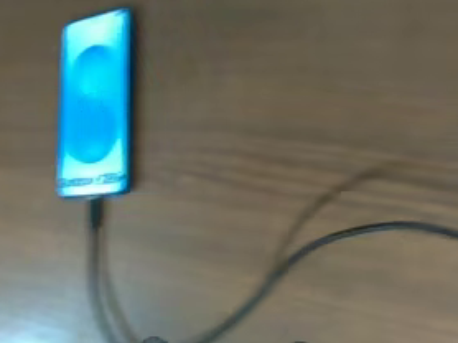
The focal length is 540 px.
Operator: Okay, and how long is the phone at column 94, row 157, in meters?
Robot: Roughly 0.156 meters at its longest.
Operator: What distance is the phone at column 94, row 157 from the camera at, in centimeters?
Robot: I'd say 44.9 centimeters.
